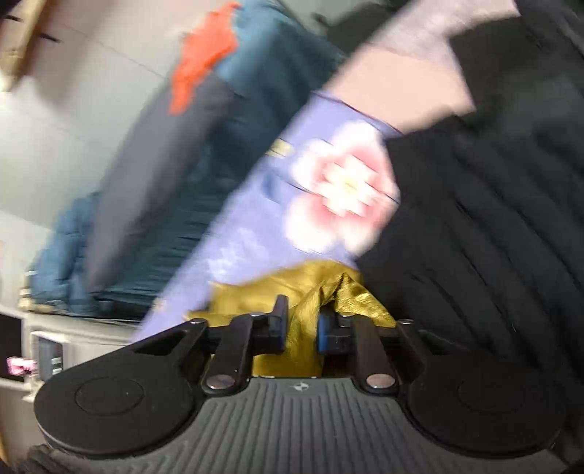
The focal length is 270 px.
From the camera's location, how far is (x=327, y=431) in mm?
42

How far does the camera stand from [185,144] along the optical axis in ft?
2.163

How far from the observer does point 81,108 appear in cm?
101.9

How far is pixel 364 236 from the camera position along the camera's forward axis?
0.279 meters

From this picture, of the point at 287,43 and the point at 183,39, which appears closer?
the point at 287,43

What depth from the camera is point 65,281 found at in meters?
1.103

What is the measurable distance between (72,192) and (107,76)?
0.992 metres

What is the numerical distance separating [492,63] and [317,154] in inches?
10.01

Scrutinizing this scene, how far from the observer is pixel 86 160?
1.312 metres

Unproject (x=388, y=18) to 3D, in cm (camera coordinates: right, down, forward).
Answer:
(32.5, -76.3, 67.1)

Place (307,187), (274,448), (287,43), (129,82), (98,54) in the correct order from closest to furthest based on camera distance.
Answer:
(274,448)
(307,187)
(287,43)
(98,54)
(129,82)

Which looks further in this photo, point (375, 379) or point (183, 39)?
point (183, 39)

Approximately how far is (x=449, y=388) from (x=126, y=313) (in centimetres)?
156.1

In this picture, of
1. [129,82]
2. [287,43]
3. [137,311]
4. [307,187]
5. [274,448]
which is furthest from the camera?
[137,311]

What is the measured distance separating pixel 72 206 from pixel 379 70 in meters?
1.979

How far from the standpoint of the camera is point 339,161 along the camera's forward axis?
1.070 feet

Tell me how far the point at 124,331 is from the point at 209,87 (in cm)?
101.3

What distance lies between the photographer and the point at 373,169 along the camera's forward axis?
0.950 ft

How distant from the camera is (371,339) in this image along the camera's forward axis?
0.077 m

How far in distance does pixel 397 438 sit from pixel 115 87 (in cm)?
158.8

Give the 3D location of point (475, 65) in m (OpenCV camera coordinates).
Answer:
(0.187, -0.178, 0.192)

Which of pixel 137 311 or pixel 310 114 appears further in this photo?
pixel 137 311

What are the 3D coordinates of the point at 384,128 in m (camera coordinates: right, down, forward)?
(0.105, -0.127, 0.289)
